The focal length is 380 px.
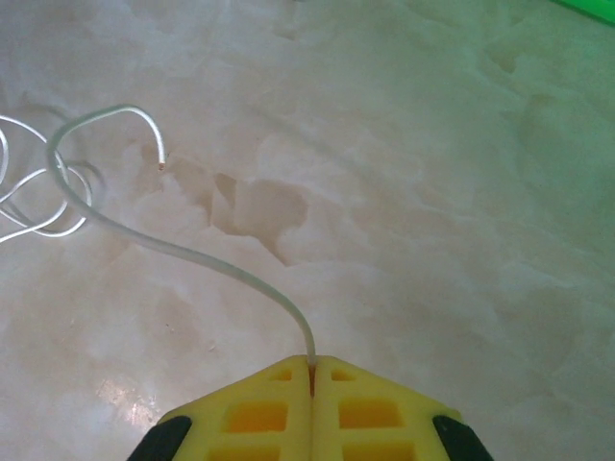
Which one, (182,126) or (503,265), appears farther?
(182,126)

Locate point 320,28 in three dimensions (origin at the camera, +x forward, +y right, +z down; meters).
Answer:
(0.156, 0.005, -0.086)

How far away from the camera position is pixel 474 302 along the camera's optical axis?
0.412 feet

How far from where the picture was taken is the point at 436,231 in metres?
0.132

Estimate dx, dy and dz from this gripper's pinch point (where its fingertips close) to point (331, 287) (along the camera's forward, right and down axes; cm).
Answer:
(4.0, 0.8, -1.7)

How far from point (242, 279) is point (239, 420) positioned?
0.070 m

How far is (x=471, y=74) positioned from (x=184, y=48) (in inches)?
4.70

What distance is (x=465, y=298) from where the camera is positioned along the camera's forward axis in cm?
12.6

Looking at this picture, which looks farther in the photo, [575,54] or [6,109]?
[6,109]

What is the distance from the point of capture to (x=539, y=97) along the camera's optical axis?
5.38 inches

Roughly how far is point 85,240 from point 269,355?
0.088 metres

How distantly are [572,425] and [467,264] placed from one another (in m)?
0.057

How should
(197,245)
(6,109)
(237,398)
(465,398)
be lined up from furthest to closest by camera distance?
(6,109)
(197,245)
(465,398)
(237,398)

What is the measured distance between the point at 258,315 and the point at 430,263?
6.3 centimetres

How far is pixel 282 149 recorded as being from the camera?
0.483ft

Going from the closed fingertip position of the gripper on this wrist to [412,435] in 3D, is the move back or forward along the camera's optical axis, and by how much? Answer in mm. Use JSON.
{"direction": "back", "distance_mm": 34}

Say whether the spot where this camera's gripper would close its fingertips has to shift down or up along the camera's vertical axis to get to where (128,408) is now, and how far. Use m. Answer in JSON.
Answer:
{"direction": "down", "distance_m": 0.027}

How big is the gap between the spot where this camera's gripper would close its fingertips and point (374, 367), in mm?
40

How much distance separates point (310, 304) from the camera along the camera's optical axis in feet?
0.437

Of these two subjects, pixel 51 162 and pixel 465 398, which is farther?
pixel 51 162

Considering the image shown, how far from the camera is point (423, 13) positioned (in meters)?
0.151

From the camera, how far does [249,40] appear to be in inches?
6.29

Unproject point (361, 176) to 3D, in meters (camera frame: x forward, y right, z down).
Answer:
(0.140, 0.020, -0.022)

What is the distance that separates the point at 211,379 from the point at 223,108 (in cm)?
10.5

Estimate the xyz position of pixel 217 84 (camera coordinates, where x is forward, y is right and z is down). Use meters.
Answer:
(0.157, -0.038, -0.063)

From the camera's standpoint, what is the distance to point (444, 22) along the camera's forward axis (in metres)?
0.148

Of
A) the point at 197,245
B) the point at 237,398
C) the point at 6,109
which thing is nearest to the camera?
the point at 237,398
